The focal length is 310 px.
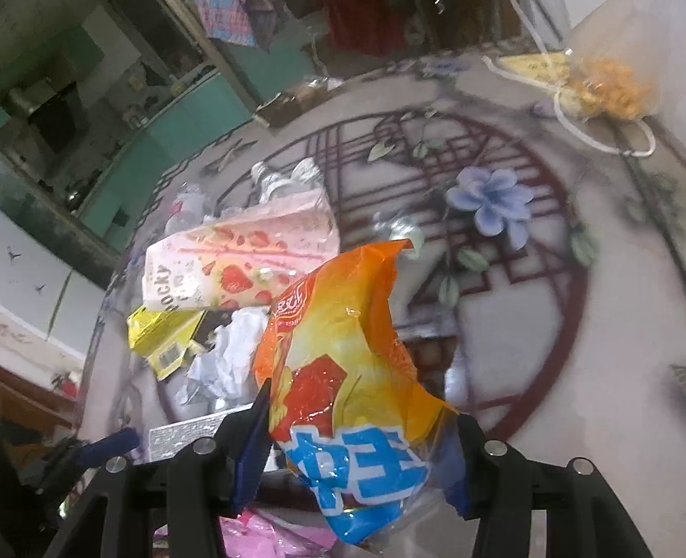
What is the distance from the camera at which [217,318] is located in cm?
25.4

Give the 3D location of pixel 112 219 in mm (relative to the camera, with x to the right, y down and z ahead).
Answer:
(-1589, -457, 1719)

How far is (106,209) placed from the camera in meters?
1.669

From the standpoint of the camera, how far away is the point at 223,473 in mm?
66

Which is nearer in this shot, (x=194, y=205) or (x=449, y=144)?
(x=449, y=144)

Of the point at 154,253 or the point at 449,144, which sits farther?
the point at 449,144

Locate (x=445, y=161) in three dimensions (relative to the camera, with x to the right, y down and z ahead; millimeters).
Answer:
(95, -113, 270)

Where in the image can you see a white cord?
(586, 139)

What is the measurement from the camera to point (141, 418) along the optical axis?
10.02 inches

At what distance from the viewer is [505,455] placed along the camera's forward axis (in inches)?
2.57

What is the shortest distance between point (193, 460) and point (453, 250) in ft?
0.666

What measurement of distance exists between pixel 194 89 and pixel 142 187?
0.893 metres

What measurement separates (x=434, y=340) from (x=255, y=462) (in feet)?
0.449

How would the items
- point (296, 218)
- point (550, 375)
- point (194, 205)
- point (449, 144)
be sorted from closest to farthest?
point (550, 375) → point (296, 218) → point (449, 144) → point (194, 205)

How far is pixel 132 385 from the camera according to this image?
0.289 m

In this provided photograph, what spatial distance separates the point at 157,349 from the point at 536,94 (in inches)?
20.41

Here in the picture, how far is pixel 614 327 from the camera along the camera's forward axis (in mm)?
137

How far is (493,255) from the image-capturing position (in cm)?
19.9
